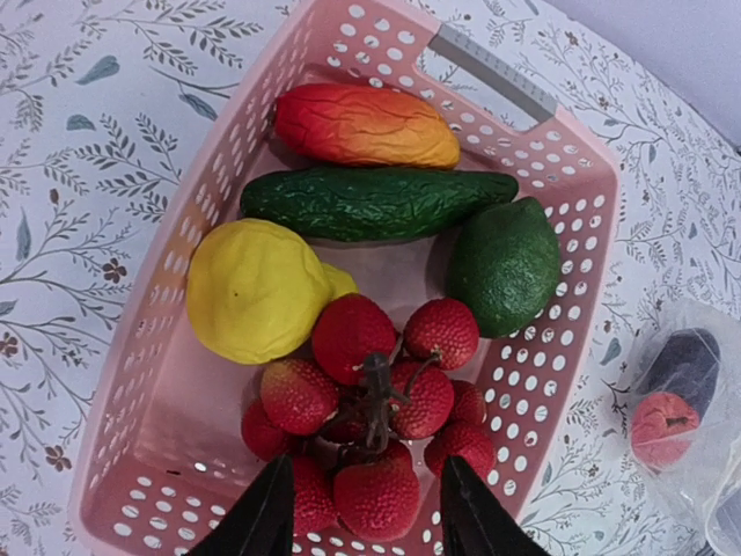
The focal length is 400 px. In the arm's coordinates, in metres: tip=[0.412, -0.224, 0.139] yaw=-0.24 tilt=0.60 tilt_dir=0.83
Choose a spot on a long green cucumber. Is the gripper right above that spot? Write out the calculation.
Long green cucumber: pixel (376, 203)
Where the gripper would land: (315, 404)
Gap right in the image ≈ 0.034 m
Gap up in the image ≈ 0.095 m
Image right, in the arm's axes = (cos(yaw), sin(yaw)) = (cos(-0.24), sin(-0.24)) = (0.971, -0.238)
Image up, in the arm's axes = (-sin(yaw), cos(yaw)) = (0.238, 0.971)
Move = gap right × image right + gap up × image up = 0.034 × (0.971, -0.238) + 0.095 × (0.238, 0.971) = (0.056, 0.084) m
New position = tip + move = (0.412, -0.224) + (0.056, 0.084) = (0.468, -0.140) m
Distance to move = √(0.056² + 0.084²) = 0.101 m
Lined up (within 0.02 m)? 0.101 ≥ 0.02, so no
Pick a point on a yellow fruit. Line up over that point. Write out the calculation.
Yellow fruit: pixel (257, 290)
Where the gripper would land: (315, 404)
Gap right in the image ≈ -0.024 m
Gap up in the image ≈ 0.050 m
Image right, in the arm's axes = (cos(yaw), sin(yaw)) = (cos(-0.24), sin(-0.24)) = (0.971, -0.238)
Image up, in the arm's axes = (-sin(yaw), cos(yaw)) = (0.238, 0.971)
Move = gap right × image right + gap up × image up = -0.024 × (0.971, -0.238) + 0.050 × (0.238, 0.971) = (-0.011, 0.054) m
New position = tip + move = (0.412, -0.224) + (-0.011, 0.054) = (0.401, -0.170) m
Distance to move = √((-0.011)² + 0.054²) = 0.055 m
Lined up to begin with (within 0.02 m)? 0.055 ≥ 0.02, so no
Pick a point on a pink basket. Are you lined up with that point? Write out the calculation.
Pink basket: pixel (567, 151)
Where the gripper would land: (315, 404)
Gap right in the image ≈ 0.151 m
Gap up in the image ≈ 0.134 m
Image right, in the arm's axes = (cos(yaw), sin(yaw)) = (cos(-0.24), sin(-0.24)) = (0.971, -0.238)
Image up, in the arm's axes = (-sin(yaw), cos(yaw)) = (0.238, 0.971)
Move = gap right × image right + gap up × image up = 0.151 × (0.971, -0.238) + 0.134 × (0.238, 0.971) = (0.179, 0.094) m
New position = tip + move = (0.412, -0.224) + (0.179, 0.094) = (0.591, -0.130) m
Distance to move = √(0.179² + 0.094²) = 0.202 m
Lined up (within 0.02 m)? 0.202 ≥ 0.02, so no
